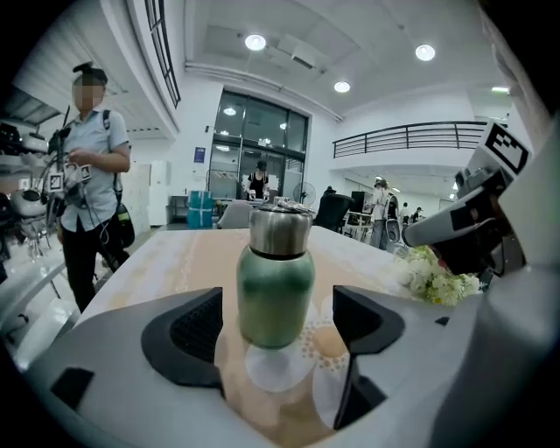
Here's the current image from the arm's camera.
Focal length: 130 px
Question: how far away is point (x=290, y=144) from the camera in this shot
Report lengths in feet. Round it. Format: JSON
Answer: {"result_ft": 16}

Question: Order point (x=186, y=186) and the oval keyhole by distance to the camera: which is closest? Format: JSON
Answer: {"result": null}

